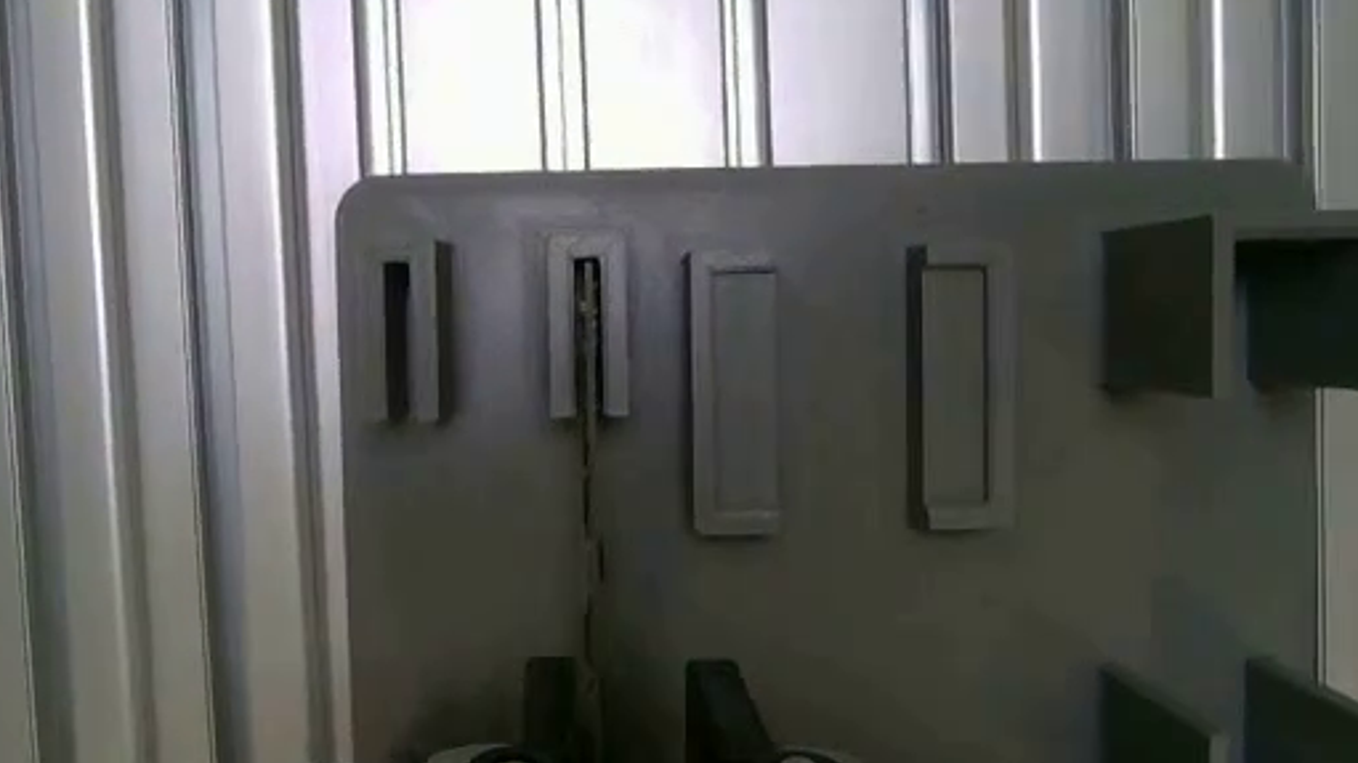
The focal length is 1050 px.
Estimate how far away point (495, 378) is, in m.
0.22
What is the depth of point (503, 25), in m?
0.23
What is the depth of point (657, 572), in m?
0.22
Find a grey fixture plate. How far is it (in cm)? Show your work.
Position in the image: (1149, 546)
Edges: (349, 523), (1317, 503)
Span in pixels = √((1317 − 349)² + (523 − 503)²) = 968 px
Physical span ≈ 20.7 cm
Depth = focal length × physical span / span in pixels = 1050 × 20.7 / 968 = 22.5 cm
